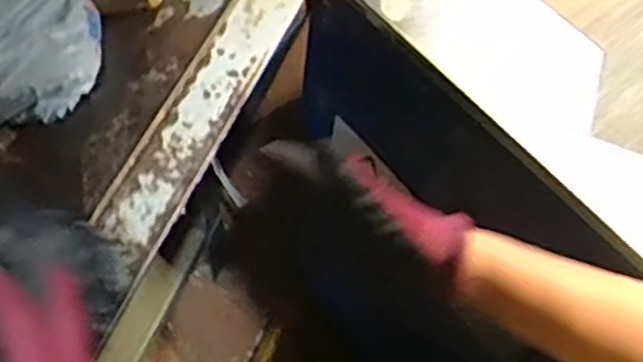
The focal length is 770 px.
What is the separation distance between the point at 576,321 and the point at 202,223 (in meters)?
0.85

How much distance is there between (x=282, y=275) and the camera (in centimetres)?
126.9

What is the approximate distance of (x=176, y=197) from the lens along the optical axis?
0.69 m

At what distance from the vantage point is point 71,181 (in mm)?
717

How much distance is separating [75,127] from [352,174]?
394 millimetres

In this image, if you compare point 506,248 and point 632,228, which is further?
point 632,228

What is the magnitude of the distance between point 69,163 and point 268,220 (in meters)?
0.56

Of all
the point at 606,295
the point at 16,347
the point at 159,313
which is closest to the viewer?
the point at 16,347

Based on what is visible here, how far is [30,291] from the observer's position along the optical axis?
0.39m

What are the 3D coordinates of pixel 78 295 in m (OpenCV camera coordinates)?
(-0.126, 0.059, 0.402)

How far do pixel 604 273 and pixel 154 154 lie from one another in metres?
0.40

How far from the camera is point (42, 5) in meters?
0.82

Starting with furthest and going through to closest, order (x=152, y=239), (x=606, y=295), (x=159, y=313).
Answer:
(x=159, y=313) > (x=152, y=239) > (x=606, y=295)

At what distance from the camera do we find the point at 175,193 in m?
0.69

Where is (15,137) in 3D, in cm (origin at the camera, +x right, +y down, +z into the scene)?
(-32.2, -4.6, 80.6)

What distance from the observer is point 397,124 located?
894 millimetres

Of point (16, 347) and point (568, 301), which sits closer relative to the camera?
point (16, 347)

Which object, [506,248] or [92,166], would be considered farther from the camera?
[92,166]

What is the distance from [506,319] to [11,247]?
31.9 cm

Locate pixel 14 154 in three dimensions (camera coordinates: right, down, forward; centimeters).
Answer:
(-31.6, -2.7, 78.8)

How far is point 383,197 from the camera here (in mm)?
503

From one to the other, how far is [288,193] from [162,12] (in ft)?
1.59

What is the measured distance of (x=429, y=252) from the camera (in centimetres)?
51.2
